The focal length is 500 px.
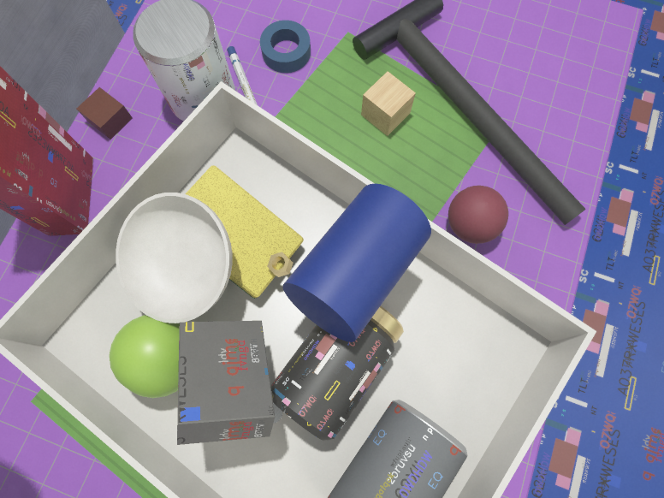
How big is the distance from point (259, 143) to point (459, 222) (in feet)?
0.74

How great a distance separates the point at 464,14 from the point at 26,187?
0.50 meters

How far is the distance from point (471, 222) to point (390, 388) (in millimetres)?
172

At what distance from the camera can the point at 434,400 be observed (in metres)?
0.46

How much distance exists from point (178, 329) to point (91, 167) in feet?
0.73

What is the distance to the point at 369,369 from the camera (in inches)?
16.14

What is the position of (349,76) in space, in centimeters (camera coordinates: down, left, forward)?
(-19.5, -2.0, 56.1)

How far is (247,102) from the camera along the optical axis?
18.37 inches

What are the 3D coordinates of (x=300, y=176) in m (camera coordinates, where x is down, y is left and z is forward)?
(-0.076, 0.033, 0.523)

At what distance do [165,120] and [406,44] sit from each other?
279 millimetres

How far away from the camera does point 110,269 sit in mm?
495

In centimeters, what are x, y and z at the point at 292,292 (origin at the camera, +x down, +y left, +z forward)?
(3.3, 3.1, 38.2)

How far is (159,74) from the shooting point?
461mm

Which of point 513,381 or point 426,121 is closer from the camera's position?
point 513,381

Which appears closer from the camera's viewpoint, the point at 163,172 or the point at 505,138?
the point at 163,172

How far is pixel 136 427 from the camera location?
0.45m

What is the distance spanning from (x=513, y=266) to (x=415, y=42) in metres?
0.27

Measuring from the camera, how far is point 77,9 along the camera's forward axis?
0.93 meters

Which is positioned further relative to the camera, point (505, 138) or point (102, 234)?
point (505, 138)

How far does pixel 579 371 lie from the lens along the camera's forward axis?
113.5 centimetres

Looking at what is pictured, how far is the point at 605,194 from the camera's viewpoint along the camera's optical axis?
1259mm
